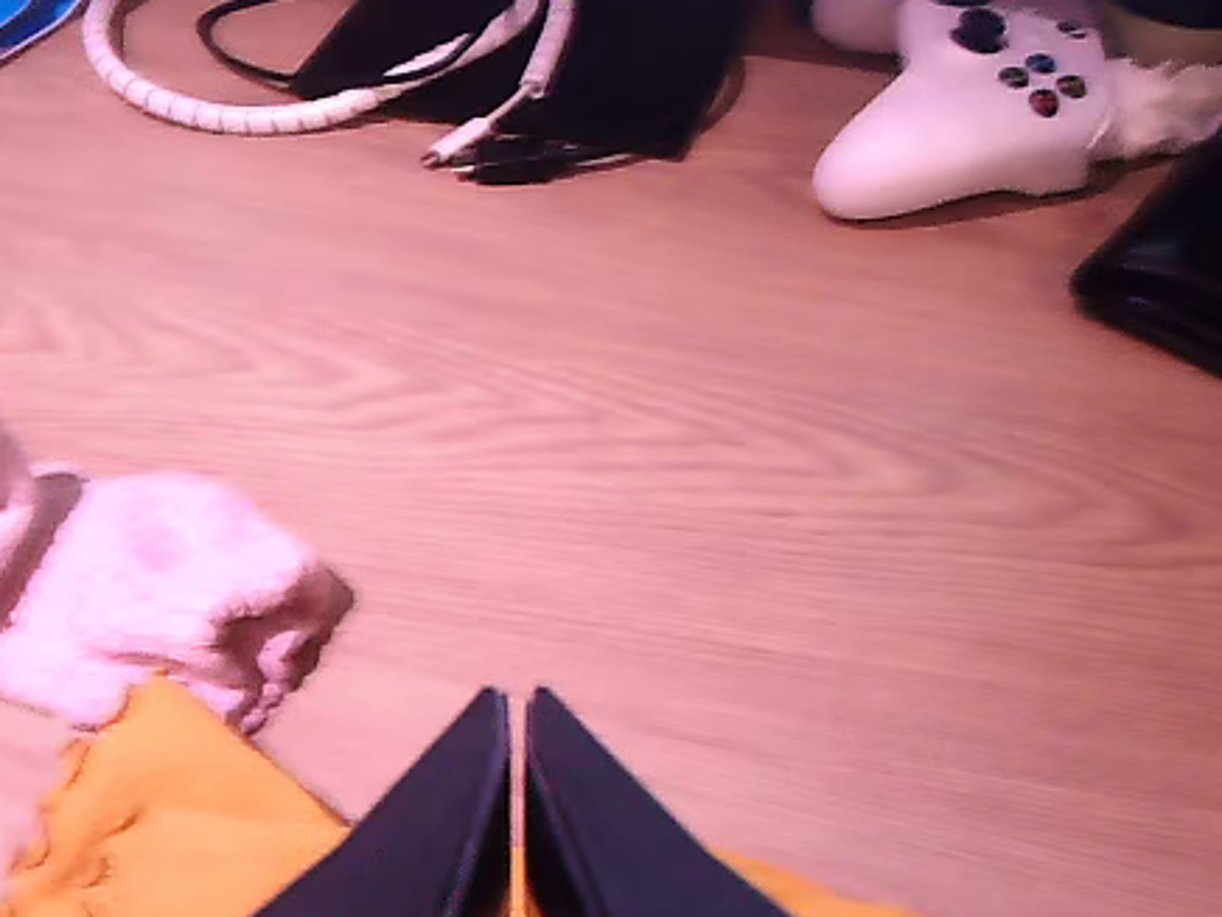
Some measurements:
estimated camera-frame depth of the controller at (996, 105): 17.9 in
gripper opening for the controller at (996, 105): 3.4 in
